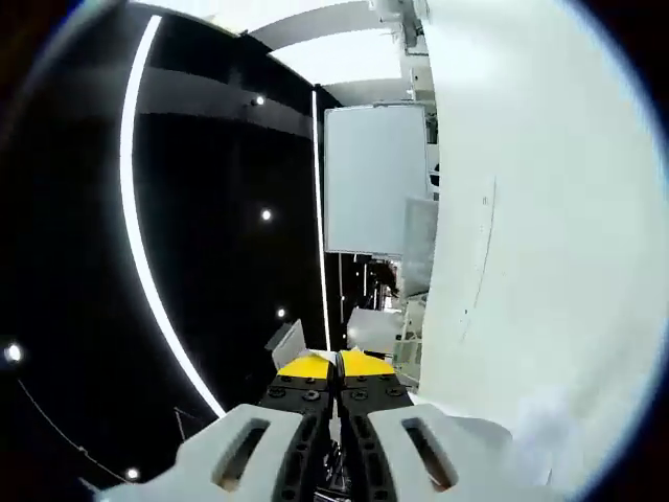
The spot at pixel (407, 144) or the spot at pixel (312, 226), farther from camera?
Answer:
the spot at pixel (312, 226)
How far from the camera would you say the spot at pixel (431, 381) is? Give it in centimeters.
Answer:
around 52.9 centimeters
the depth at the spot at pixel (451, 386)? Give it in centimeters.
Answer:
around 33.5 centimeters
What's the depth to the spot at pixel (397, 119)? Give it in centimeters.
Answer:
around 103.8 centimeters
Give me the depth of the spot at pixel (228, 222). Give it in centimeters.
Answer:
around 247.1 centimeters
